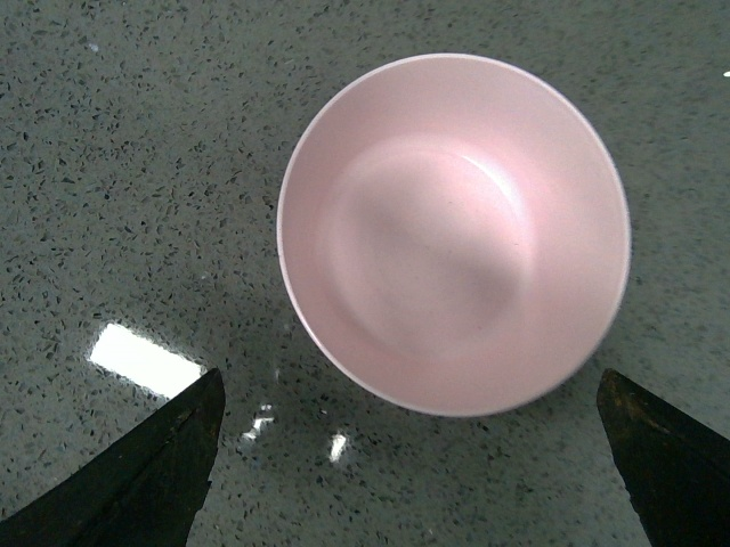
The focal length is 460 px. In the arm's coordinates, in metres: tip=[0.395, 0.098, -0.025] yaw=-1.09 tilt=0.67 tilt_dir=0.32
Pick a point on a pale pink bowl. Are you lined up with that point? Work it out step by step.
Pale pink bowl: at (454, 233)
Going straight down, the gripper lands at: (372, 368)
Error right in the picture ≈ 0.040 m
Error up in the picture ≈ 0.055 m
Picture right, in the arm's axes = (cos(yaw), sin(yaw)) = (cos(-1.09), sin(-1.09)) = (0.462, -0.887)
Picture up, in the arm's axes = (-sin(yaw), cos(yaw)) = (0.887, 0.462)
Move = error right * picture right + error up * picture up = 0.040 * (0.462, -0.887) + 0.055 * (0.887, 0.462) = (0.067, -0.010) m
Target = tip + move = (0.395, 0.098) + (0.067, -0.010) = (0.462, 0.088) m
Length of the move = sqrt(0.067^2 + (-0.010)^2) = 0.068 m
Lined up (within 0.02 m)? 0.068 >= 0.02, so no
